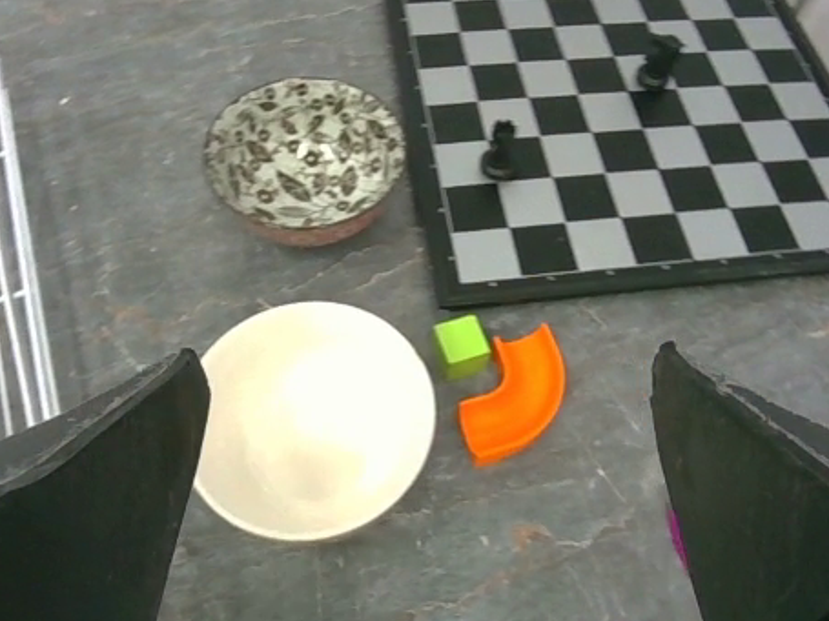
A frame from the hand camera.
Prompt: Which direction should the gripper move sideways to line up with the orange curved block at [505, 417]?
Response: right

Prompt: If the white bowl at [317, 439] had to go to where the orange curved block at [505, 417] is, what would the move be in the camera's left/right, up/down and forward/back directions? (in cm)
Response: right: 9.8 cm, up: 1.0 cm, forward: 0.8 cm

